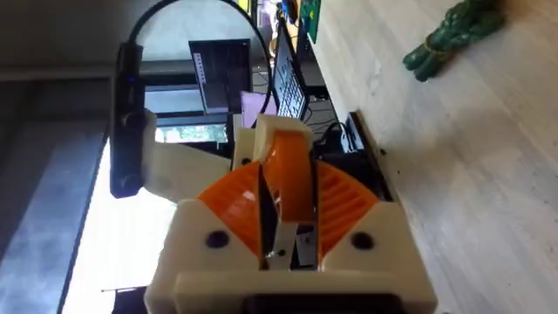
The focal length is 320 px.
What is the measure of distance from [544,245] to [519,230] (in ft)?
0.061

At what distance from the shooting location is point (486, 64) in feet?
0.770

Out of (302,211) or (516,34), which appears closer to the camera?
(302,211)

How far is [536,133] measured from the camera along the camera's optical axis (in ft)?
0.656

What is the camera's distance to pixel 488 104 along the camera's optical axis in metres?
0.235

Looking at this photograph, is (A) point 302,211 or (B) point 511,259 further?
(B) point 511,259

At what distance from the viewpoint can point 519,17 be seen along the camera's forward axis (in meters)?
0.205

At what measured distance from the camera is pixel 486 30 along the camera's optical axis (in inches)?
8.73

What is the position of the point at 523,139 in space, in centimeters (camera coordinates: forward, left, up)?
(20.9, -15.8, 0.9)

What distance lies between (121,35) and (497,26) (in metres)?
2.982

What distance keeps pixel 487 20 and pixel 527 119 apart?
0.239ft

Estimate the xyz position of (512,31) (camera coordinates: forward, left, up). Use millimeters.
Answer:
(211, -152, 80)

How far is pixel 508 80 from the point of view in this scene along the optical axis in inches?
8.50

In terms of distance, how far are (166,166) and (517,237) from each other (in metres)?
0.291

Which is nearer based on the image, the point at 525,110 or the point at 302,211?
the point at 302,211

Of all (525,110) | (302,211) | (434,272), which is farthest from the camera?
(434,272)

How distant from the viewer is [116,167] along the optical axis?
27.5 centimetres

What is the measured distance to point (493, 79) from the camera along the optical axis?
0.228 m

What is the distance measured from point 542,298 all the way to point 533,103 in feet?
0.410

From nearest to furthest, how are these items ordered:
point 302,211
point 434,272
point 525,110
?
point 302,211 < point 525,110 < point 434,272

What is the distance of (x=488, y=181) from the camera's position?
0.788 ft

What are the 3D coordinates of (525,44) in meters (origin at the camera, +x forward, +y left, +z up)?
(0.202, -0.154, 0.069)

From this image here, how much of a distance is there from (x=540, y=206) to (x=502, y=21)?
0.408 feet
